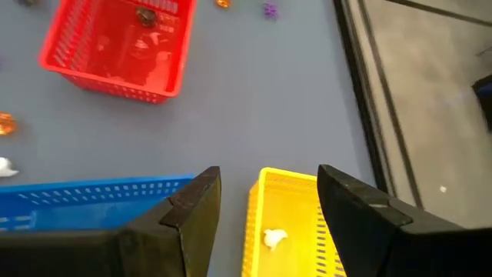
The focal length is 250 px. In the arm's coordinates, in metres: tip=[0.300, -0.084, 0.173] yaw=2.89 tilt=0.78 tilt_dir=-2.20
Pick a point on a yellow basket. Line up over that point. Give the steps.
Yellow basket: pixel (296, 223)
Spot straight below the gripper: (197, 208)
Error right in the picture ≈ 0.120 m
Error up in the picture ≈ -0.014 m
Picture right, in the arm's axes = (cos(yaw), sin(yaw)) = (cos(2.89), sin(2.89)) = (-0.969, 0.249)
Picture up, in the arm's axes = (-sin(yaw), cos(yaw)) = (-0.249, -0.969)
Move = error right × picture right + error up × picture up = 0.120 × (-0.969, 0.249) + (-0.014) × (-0.249, -0.969) = (-0.113, 0.043) m
Goal = tip + move = (0.300, -0.084) + (-0.113, 0.043) = (0.187, -0.041) m
Length of the move = √((-0.113)² + 0.043²) = 0.121 m
Lined up already (within 0.02 m)? 0.121 ≥ 0.02, so no
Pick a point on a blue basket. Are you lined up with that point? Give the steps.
Blue basket: pixel (84, 201)
Spot straight below the gripper: (197, 208)
Error right in the picture ≈ -0.105 m
Error up in the picture ≈ 0.002 m
Picture right, in the arm's axes = (cos(yaw), sin(yaw)) = (cos(2.89), sin(2.89)) = (-0.969, 0.249)
Picture up, in the arm's axes = (-sin(yaw), cos(yaw)) = (-0.249, -0.969)
Move = error right × picture right + error up × picture up = -0.105 × (-0.969, 0.249) + 0.002 × (-0.249, -0.969) = (0.101, -0.028) m
Goal = tip + move = (0.300, -0.084) + (0.101, -0.028) = (0.401, -0.112) m
Length of the move = √(0.101² + (-0.028)²) = 0.105 m
Lined up (within 0.02 m)? 0.105 ≥ 0.02, so no
